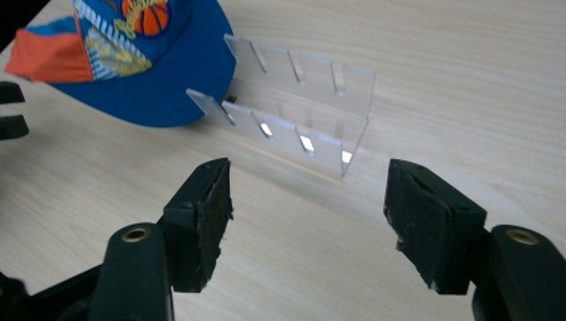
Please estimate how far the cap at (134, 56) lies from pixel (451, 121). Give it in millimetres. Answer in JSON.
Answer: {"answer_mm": 266}
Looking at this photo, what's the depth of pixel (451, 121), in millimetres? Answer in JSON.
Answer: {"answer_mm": 258}
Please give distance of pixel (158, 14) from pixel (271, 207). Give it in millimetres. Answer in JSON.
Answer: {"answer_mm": 175}
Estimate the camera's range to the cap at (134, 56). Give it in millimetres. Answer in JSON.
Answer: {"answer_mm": 207}
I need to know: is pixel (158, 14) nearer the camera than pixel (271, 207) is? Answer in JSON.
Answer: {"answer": true}
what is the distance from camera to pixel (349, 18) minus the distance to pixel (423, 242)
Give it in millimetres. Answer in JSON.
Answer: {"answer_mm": 250}
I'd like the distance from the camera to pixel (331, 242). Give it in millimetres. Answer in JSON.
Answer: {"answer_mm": 239}
